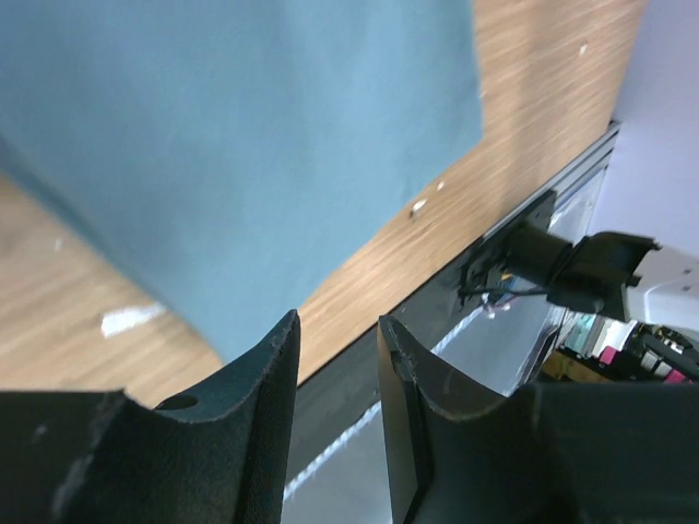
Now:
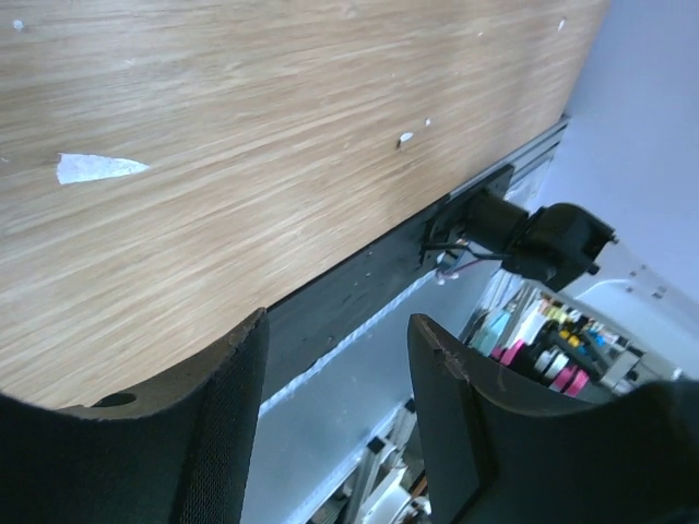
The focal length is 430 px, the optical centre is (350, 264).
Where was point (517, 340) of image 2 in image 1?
[605, 345]
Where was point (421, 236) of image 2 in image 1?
[457, 281]
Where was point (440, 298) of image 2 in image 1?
[496, 327]
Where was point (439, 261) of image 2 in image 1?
[485, 297]
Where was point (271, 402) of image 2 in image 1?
[325, 455]
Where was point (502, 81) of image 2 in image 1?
[522, 122]
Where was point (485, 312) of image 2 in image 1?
[558, 327]
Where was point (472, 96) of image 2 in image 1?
[488, 147]
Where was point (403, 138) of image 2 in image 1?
[416, 207]
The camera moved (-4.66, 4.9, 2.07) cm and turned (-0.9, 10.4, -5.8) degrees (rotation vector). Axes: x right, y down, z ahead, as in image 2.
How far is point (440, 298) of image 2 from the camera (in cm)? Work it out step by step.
Same point in image 1: (496, 327)
Lens distortion: small
Without the rotation = (496, 327) rotated by (0.9, -10.4, 5.8) degrees = (407, 328)
Shift in x = 407 − 440 = -33 px
Pixels from centre = 407 − 350 = 57 px
Depth = (focal length × move right − pixels from centre × move ahead) ÷ shift = (430 × (-4.66) − 57 × 2.07) ÷ (-33) = (-2003.8 − 117.99) ÷ (-33) = -2121.79 ÷ (-33) = 64.3 cm
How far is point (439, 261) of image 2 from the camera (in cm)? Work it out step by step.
Same point in image 1: (485, 297)
Lens distortion: small
Without the rotation = (485, 297) rotated by (0.9, -10.4, 5.8) degrees = (400, 298)
Shift in x = 400 − 439 = -39 px
Pixels from centre = 400 − 350 = 50 px
Depth = (focal length × move right − pixels from centre × move ahead) ÷ shift = (430 × (-4.66) − 50 × 2.07) ÷ (-39) = (-2003.8 − 103.5) ÷ (-39) = -2107.3 ÷ (-39) = 54.0 cm
